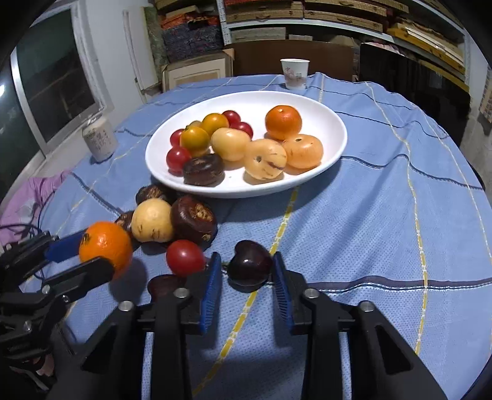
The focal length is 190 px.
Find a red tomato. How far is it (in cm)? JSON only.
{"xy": [185, 258], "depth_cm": 12.4}
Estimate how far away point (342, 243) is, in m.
0.136
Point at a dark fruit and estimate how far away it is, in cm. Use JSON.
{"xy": [205, 170], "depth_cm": 17.0}
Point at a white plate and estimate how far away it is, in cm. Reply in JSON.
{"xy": [322, 122], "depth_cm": 22.7}
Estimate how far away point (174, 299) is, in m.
0.072
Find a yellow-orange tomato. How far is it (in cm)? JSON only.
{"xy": [303, 149], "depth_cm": 16.6}
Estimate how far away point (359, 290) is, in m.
0.107
